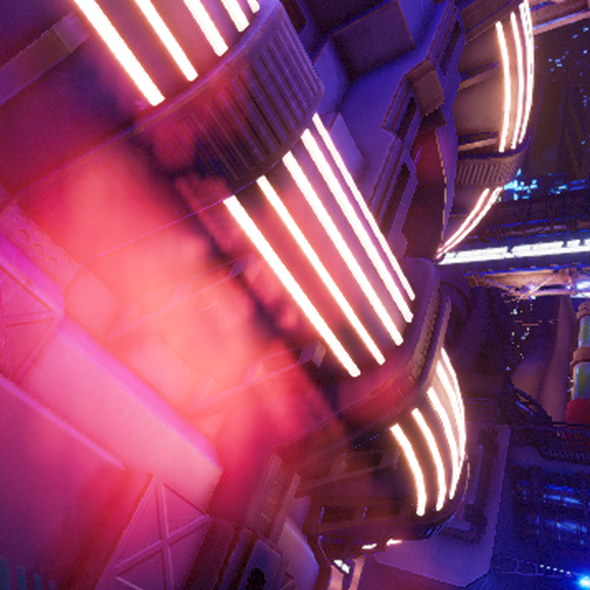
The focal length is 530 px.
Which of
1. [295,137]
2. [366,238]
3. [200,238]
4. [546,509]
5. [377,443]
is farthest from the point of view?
[546,509]

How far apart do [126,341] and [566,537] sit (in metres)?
22.9

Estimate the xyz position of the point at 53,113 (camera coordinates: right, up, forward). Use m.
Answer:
(-0.93, 0.70, 1.94)

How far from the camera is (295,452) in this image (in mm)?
2991

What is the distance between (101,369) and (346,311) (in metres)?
1.20

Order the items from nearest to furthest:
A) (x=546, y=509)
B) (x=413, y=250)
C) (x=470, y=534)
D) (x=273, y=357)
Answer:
(x=273, y=357)
(x=413, y=250)
(x=470, y=534)
(x=546, y=509)

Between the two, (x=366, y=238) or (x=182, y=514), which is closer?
(x=182, y=514)

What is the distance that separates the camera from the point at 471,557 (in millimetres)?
18959

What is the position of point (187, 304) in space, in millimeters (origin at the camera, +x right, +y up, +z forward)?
(-501, -44, 2398)

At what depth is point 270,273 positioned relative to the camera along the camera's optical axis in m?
2.47

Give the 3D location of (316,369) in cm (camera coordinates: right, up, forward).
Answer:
(10, -38, 277)

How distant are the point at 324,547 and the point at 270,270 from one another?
439 centimetres

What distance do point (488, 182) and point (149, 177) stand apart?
6.19 metres

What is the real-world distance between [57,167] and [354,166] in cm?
198

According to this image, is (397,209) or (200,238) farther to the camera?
(397,209)

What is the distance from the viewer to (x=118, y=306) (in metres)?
2.63

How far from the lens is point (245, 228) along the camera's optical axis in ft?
7.45

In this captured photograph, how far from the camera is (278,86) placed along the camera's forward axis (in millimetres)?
1995

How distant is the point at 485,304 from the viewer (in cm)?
3478

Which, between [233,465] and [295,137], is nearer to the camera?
[295,137]

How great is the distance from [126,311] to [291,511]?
2106 mm

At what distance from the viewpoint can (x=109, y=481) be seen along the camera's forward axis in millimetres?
2030

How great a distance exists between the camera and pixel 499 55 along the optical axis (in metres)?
6.04
